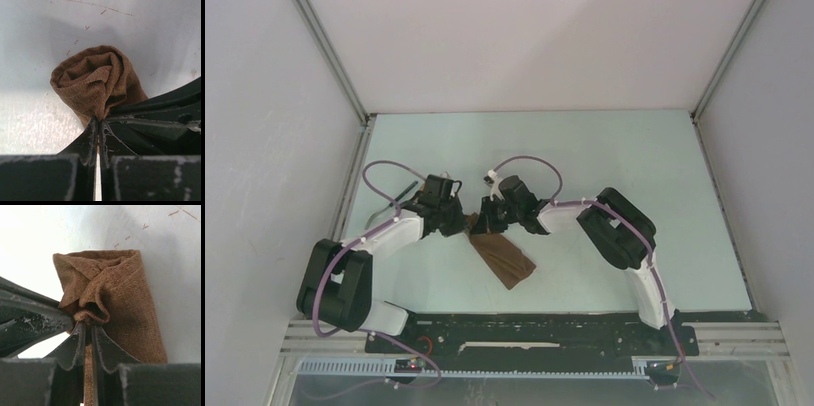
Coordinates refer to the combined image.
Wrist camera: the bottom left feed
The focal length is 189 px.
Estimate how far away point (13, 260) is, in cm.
29.7
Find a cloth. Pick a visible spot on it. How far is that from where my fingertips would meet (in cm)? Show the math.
Where the fingertips would meet: at (89, 322), depth: about 14.9 cm
Cloth: at (122, 292), depth: about 11.4 cm
Ahead = object depth - fingertip depth = 11.4 - 14.9 = -3.5 cm
Right of the fingertips: about 2.1 cm
Down from the fingertips: about -2.2 cm
Total distance = sqrt(ahead^2 + right^2 + down^2) = sqrt((-3.5)^2 + 2.1^2 + (-2.2)^2) = 4.6 cm
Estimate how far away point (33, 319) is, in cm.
11.8
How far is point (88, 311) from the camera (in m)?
0.124
